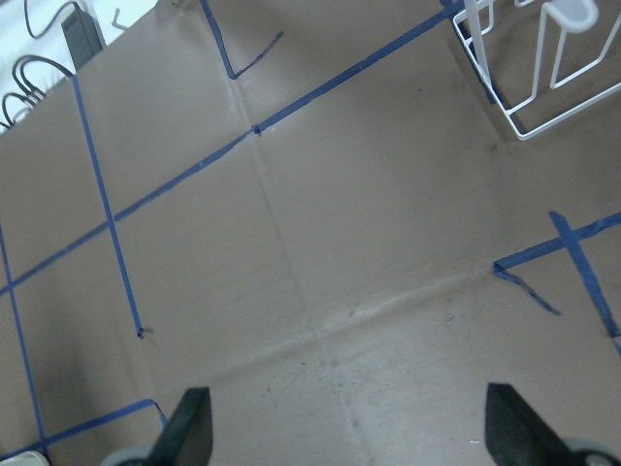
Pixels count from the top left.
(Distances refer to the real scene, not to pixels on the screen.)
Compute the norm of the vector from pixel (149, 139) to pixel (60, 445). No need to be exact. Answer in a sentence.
Taking depth into account, pixel (149, 139) and pixel (60, 445) are 0.45 meters apart.
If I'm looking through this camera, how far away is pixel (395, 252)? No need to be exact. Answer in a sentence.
The camera sees pixel (395, 252) at a depth of 0.44 meters.
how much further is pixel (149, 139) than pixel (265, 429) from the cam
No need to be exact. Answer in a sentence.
The front-to-back separation from pixel (265, 429) back to pixel (149, 139) is 0.10 meters.
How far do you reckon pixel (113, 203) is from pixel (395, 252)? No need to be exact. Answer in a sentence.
distance from pixel (113, 203) to pixel (395, 252) is roughly 0.40 meters
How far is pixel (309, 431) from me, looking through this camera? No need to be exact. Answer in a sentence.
Measured from the camera, pixel (309, 431) is 0.47 meters away.
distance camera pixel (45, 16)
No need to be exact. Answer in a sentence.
The estimated depth of pixel (45, 16) from the camera is 0.83 meters.
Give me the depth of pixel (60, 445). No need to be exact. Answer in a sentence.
Pixel (60, 445) lies at roughly 0.63 meters from the camera.
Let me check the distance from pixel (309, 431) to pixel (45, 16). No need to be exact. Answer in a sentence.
The estimated distance from pixel (45, 16) to pixel (309, 431) is 0.86 meters.
